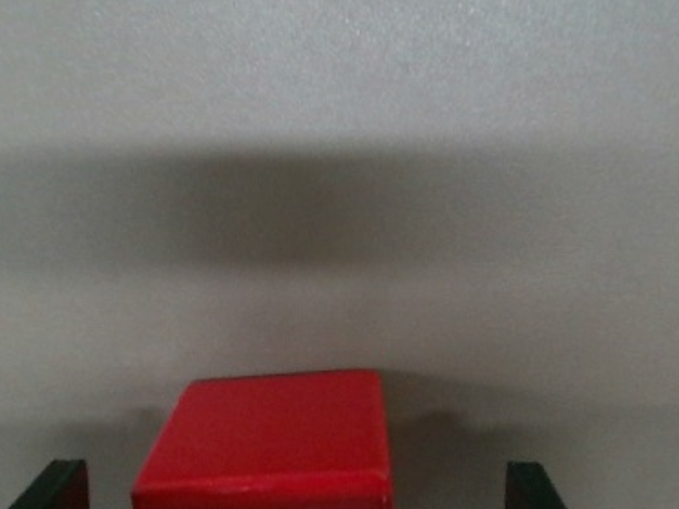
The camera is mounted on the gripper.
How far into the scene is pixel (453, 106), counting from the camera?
It's about 157 millimetres away.
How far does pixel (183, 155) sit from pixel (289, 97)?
~28 millimetres
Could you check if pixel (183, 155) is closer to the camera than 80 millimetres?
No
